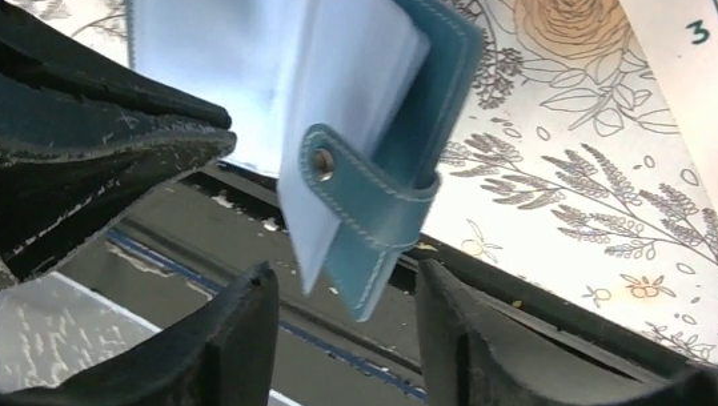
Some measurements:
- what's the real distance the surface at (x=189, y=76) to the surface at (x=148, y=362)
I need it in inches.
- Roughly 6.3 inches
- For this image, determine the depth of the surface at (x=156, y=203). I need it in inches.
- Roughly 11.5 inches
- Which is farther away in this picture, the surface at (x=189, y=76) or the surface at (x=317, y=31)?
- The surface at (x=189, y=76)
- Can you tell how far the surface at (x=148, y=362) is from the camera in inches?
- Roughly 3.3 inches
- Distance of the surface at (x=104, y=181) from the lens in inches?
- Roughly 6.3 inches
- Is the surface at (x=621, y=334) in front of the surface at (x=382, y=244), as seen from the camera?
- Nope
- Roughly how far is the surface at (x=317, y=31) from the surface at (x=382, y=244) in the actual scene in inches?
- Roughly 3.1 inches
